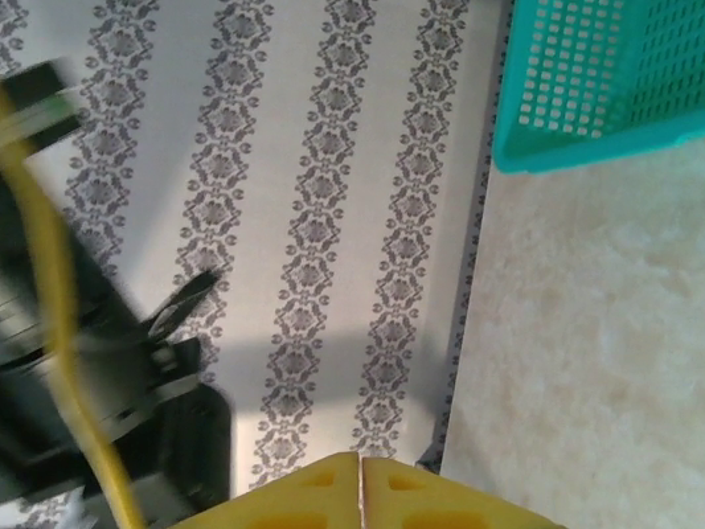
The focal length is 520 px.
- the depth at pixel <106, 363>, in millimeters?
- 188 mm
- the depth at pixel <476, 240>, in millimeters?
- 754 mm
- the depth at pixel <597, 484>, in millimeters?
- 423 mm
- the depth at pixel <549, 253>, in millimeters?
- 539 mm
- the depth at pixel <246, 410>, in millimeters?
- 683 mm
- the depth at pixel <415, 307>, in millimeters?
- 746 mm
